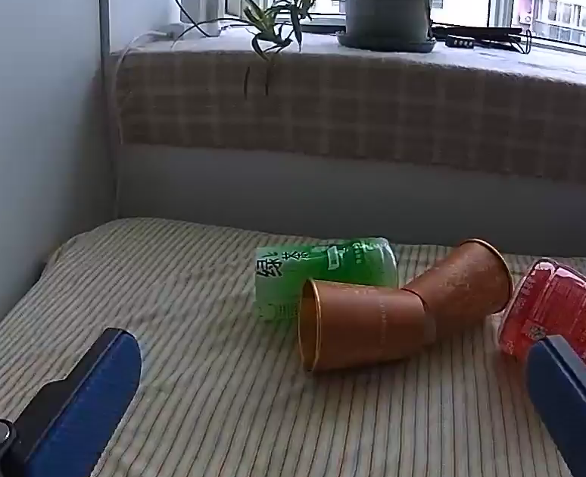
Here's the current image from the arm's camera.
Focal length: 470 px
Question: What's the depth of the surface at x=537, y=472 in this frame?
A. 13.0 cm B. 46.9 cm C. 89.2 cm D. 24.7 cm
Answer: D.

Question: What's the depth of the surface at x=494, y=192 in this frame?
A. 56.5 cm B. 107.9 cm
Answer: A.

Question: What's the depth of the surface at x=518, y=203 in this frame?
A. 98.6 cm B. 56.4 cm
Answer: B.

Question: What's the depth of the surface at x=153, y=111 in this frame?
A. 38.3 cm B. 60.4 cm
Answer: B.

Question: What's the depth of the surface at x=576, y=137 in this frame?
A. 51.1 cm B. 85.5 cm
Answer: A.

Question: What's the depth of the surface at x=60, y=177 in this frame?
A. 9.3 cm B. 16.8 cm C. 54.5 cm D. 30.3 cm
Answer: C.

